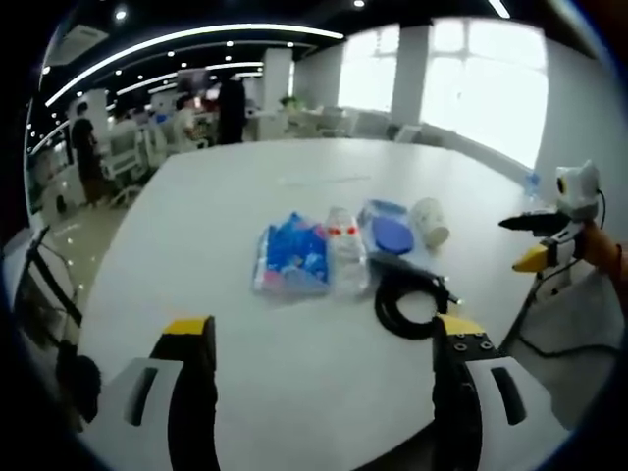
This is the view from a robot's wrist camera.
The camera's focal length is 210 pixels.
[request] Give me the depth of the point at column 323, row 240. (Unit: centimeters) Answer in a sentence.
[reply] The point at column 323, row 240 sits about 32.5 cm away.
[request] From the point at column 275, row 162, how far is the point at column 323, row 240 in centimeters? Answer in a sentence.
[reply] It comes to 48.4 cm.
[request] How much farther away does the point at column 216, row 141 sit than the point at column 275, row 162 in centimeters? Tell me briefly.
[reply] 167.6 cm more distance.
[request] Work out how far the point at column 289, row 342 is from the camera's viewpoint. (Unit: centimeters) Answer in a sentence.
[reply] The camera is 20.3 cm from the point at column 289, row 342.
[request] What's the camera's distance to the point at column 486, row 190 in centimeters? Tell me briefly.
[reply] Approximately 74.0 cm.
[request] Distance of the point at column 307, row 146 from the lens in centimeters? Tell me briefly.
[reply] About 93.0 cm from the camera.
